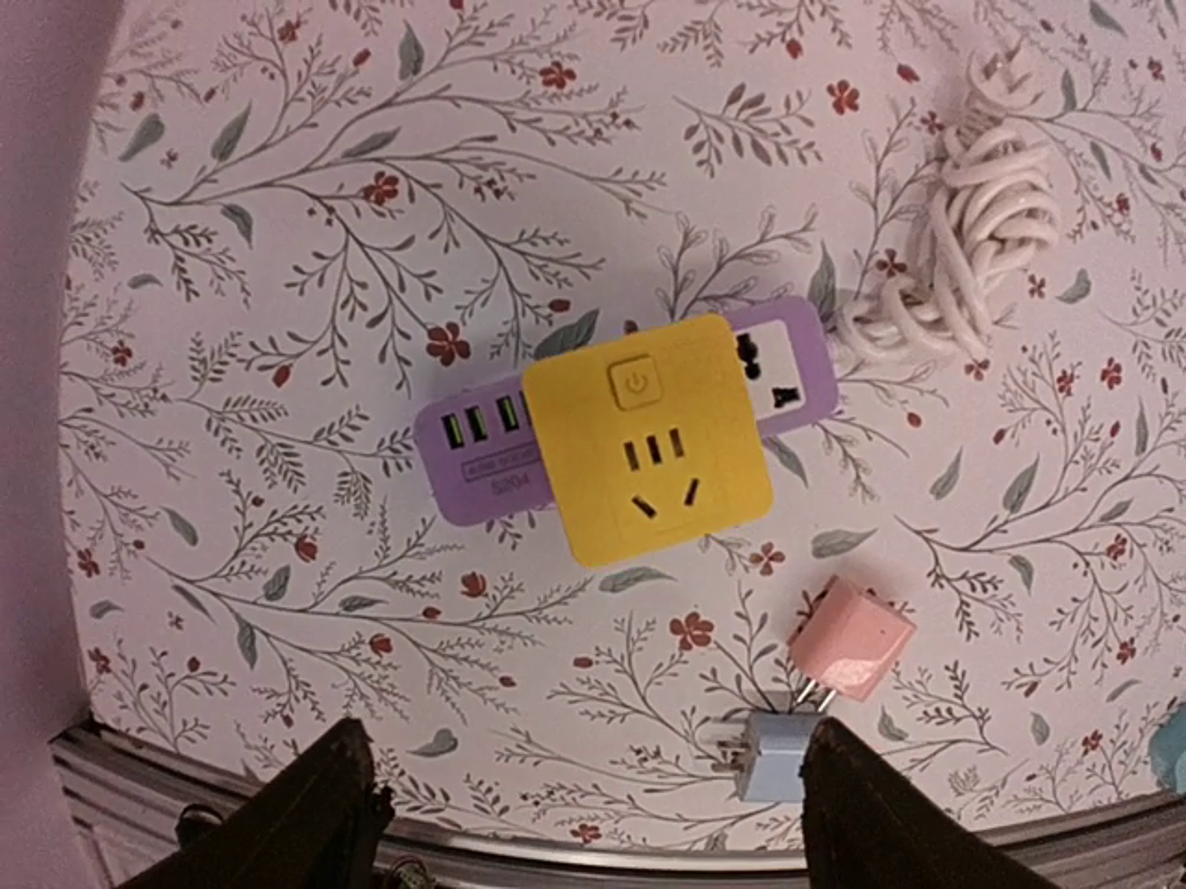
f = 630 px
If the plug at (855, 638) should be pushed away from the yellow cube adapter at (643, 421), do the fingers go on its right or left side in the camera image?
Left

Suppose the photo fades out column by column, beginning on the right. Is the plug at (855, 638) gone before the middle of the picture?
Yes

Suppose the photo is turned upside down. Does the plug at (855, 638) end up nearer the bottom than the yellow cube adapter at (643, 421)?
No

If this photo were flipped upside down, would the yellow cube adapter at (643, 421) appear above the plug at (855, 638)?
No

